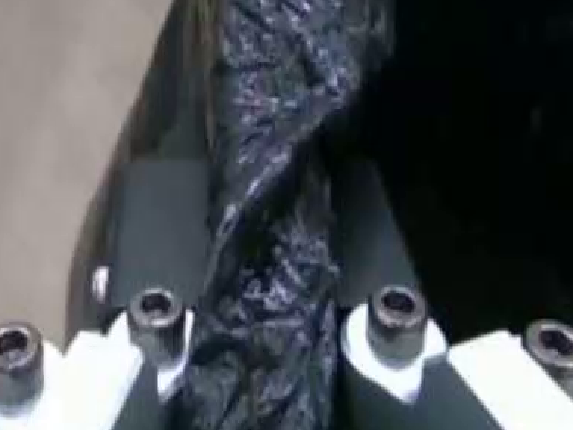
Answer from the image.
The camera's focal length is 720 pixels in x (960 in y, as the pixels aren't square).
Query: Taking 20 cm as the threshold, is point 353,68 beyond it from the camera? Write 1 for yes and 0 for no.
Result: 0
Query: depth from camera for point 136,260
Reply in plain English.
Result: The distance from the camera to point 136,260 is 10.6 cm.
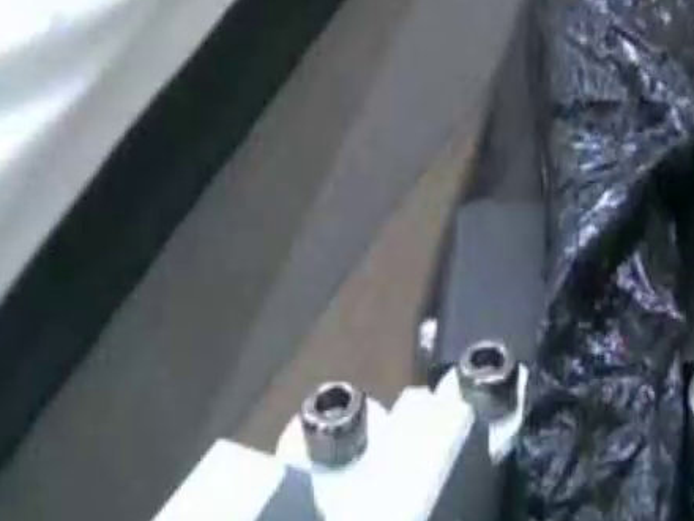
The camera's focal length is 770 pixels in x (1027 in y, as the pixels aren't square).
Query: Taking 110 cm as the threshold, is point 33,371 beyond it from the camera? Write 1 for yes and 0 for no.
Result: 0
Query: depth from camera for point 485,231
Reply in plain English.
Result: The distance from the camera to point 485,231 is 11.8 cm.
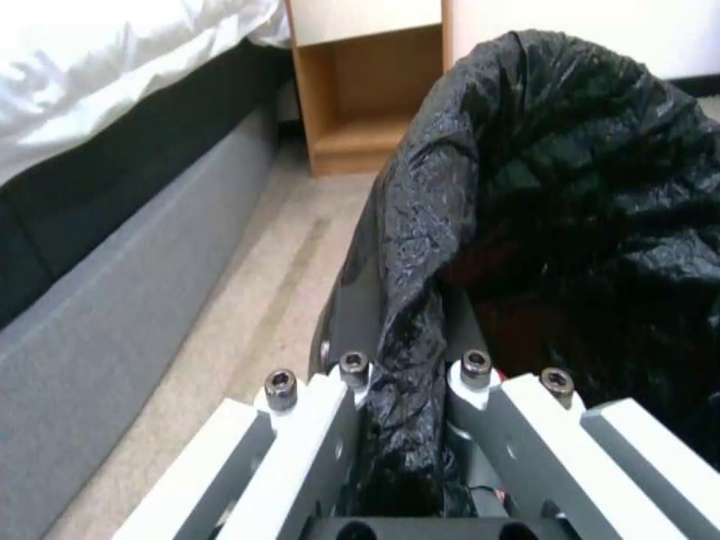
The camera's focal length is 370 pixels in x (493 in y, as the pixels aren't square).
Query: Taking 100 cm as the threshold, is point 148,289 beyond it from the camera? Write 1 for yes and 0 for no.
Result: 0
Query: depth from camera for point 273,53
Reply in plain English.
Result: The distance from the camera to point 273,53 is 101.4 cm.
